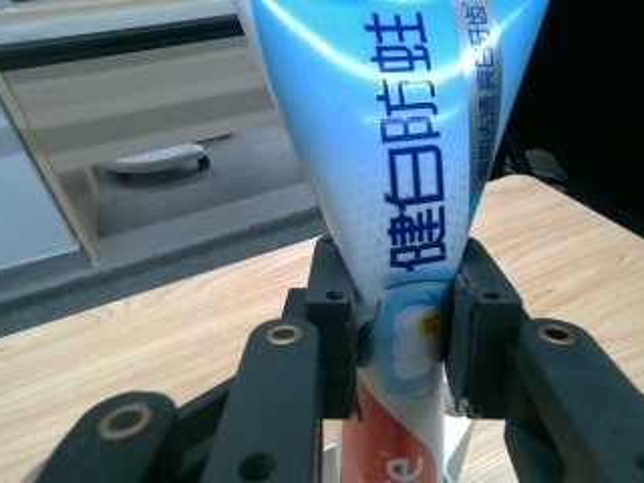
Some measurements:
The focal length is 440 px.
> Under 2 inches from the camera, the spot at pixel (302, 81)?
No.
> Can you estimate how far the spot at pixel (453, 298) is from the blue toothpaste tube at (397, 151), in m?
Approximately 0.032 meters.
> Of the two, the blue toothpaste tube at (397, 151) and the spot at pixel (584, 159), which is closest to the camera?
The blue toothpaste tube at (397, 151).
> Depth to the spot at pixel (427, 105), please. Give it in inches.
Approximately 2.9 inches.
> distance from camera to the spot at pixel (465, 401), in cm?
Approximately 8.1 centimeters.
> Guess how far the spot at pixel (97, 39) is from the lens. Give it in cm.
Approximately 92.7 centimeters.
